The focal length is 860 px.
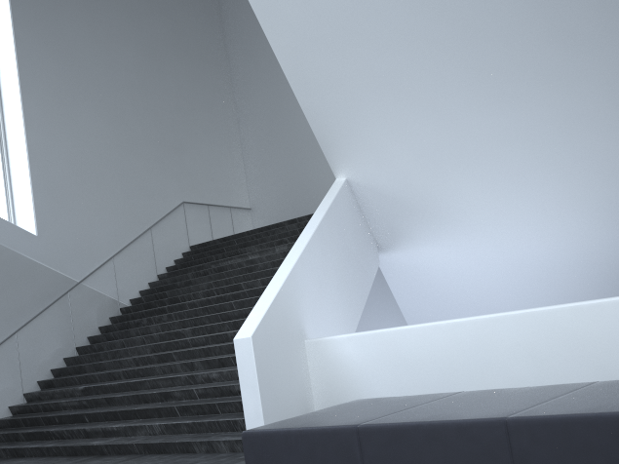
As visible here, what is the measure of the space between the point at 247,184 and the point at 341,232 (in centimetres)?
1035

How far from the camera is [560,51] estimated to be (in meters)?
10.5

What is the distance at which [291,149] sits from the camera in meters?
23.2

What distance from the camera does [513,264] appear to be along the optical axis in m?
15.1

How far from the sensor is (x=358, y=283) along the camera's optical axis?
14748 mm

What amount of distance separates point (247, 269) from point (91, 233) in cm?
355

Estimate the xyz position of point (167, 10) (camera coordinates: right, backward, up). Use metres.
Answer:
(-3.67, -22.14, 5.71)

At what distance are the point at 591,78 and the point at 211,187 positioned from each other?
1332cm

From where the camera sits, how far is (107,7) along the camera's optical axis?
19.8 metres

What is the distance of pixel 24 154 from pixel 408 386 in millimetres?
9734

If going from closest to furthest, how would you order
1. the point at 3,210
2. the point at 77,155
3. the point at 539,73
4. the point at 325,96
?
the point at 539,73, the point at 325,96, the point at 3,210, the point at 77,155

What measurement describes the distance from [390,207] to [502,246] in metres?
2.07

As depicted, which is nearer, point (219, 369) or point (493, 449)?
point (493, 449)

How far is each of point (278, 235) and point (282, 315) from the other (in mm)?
7464

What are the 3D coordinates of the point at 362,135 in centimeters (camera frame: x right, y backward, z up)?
(85, -1393, 157)

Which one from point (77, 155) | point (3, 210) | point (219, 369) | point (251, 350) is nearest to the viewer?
point (251, 350)

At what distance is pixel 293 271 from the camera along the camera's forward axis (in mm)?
11486

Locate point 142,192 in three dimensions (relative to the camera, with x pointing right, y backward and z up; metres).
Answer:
(-3.81, -19.72, 0.90)

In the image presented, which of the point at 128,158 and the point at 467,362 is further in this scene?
the point at 128,158

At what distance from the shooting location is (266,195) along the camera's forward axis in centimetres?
2381

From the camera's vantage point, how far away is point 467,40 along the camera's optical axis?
1108cm

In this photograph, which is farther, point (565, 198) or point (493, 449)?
point (565, 198)

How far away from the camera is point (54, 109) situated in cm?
1749
